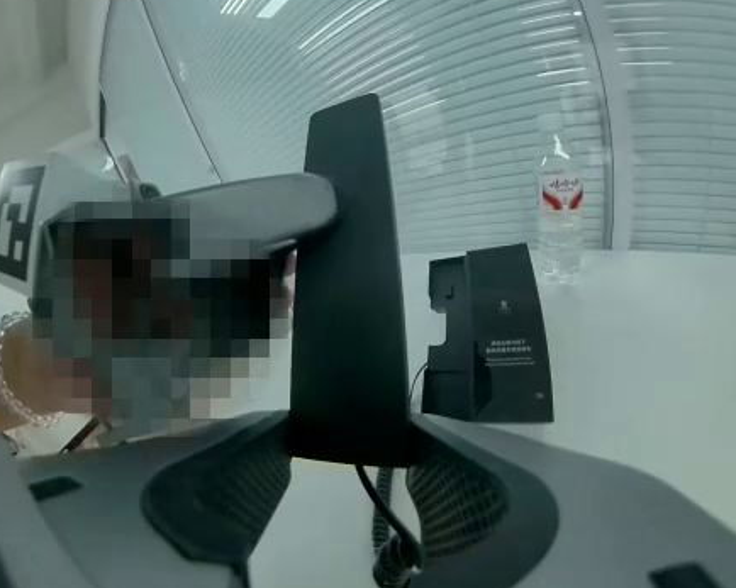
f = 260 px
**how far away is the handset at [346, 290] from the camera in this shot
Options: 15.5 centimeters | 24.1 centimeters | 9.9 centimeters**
9.9 centimeters

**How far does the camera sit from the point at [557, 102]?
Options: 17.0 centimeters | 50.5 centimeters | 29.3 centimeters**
29.3 centimeters

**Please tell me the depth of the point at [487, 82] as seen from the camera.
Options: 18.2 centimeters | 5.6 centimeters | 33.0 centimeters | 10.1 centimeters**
33.0 centimeters

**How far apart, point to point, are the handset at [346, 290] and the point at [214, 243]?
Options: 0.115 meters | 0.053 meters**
0.053 meters

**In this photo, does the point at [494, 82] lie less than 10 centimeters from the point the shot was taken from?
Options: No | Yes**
No

